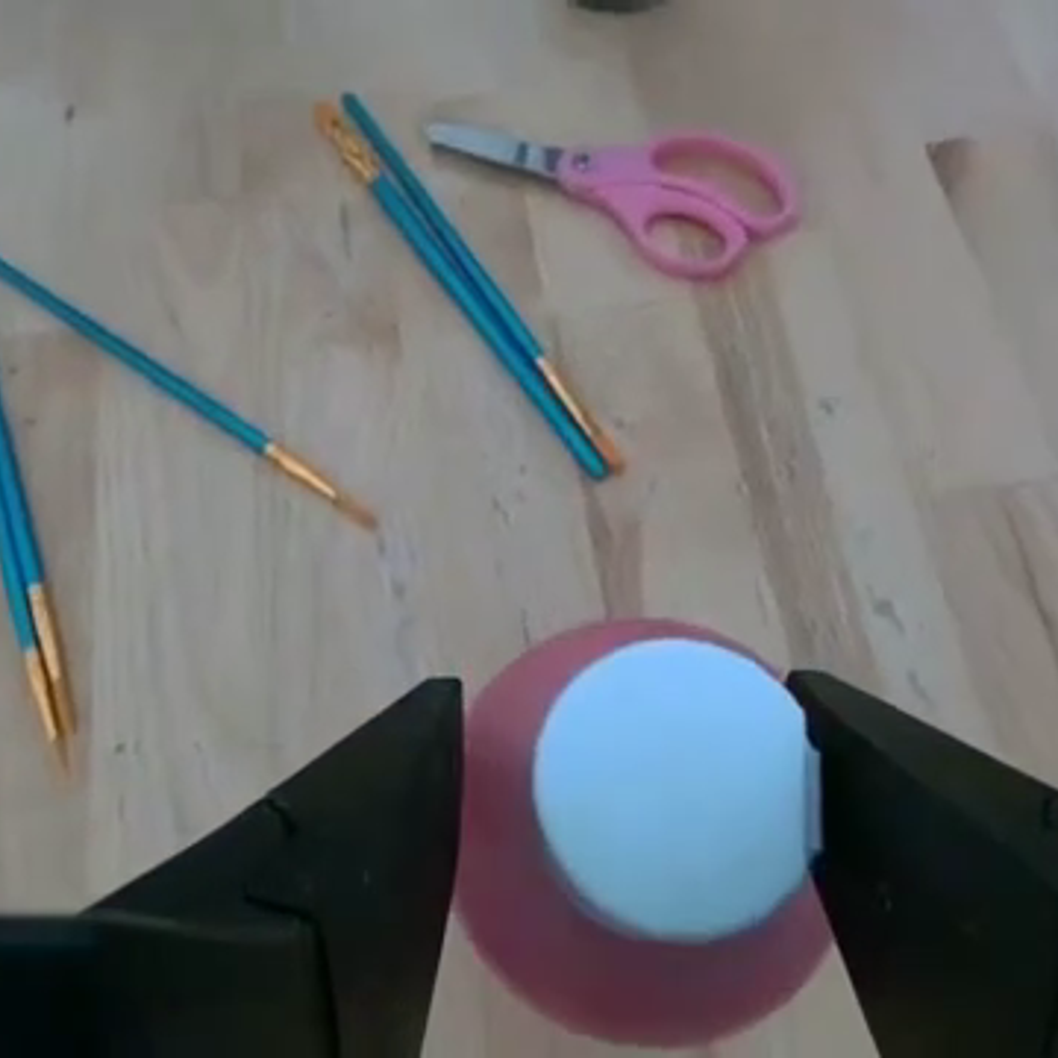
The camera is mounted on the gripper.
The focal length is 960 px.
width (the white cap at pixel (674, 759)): 2.6 centimeters.
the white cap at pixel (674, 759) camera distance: 8.7 centimeters.
